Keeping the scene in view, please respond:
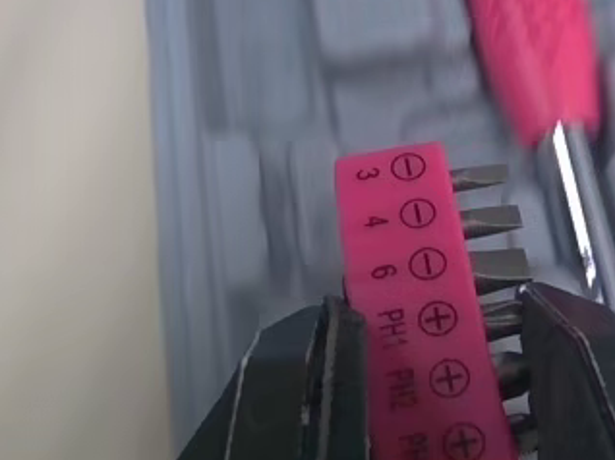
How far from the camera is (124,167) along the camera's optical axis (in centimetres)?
16.4

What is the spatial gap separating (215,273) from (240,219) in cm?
1.1

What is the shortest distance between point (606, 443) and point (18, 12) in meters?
0.166

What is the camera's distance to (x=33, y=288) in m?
0.160

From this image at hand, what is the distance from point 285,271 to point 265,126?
0.099 feet

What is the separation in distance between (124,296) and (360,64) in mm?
65

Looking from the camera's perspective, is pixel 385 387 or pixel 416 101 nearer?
pixel 385 387

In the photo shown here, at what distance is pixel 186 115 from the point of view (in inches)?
5.64

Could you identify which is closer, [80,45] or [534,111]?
[534,111]

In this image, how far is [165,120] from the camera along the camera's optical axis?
0.465 ft

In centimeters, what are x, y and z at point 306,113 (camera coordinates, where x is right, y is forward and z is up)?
(0.0, 14.8, 2.3)

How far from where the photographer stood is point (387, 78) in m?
0.144

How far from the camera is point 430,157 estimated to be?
0.103m

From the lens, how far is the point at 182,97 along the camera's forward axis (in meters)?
0.144

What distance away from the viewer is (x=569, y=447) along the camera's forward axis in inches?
2.93

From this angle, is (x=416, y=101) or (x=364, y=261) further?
(x=416, y=101)

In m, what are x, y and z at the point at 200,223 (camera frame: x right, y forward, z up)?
(-0.019, 0.139, 0.001)

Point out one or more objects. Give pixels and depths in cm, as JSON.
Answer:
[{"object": "pink bit holder", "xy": [412, 256], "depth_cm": 9.7}]
